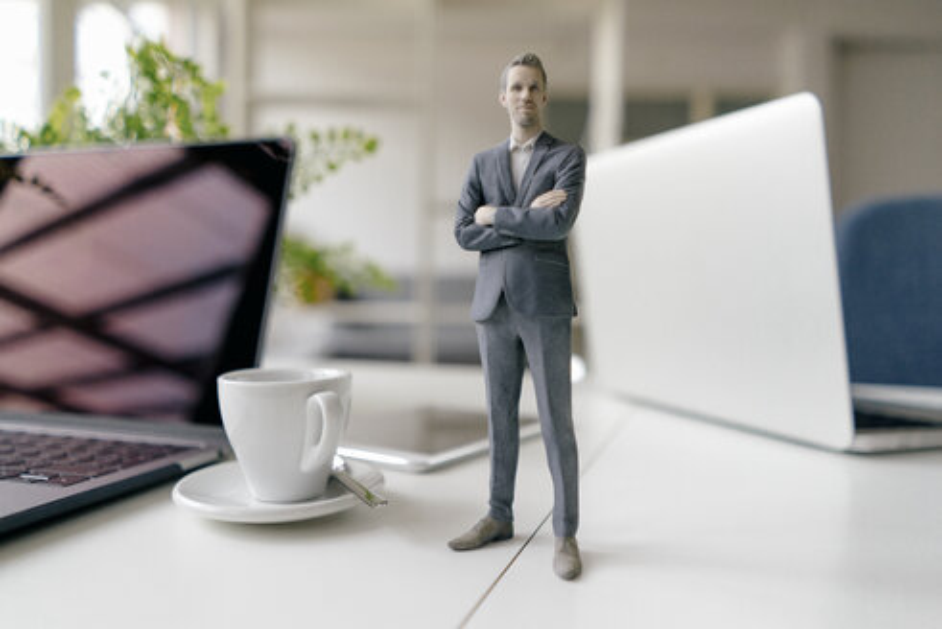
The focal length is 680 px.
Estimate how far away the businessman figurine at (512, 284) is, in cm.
37.9
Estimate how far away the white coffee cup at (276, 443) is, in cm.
42.8
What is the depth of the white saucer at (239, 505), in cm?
44.9
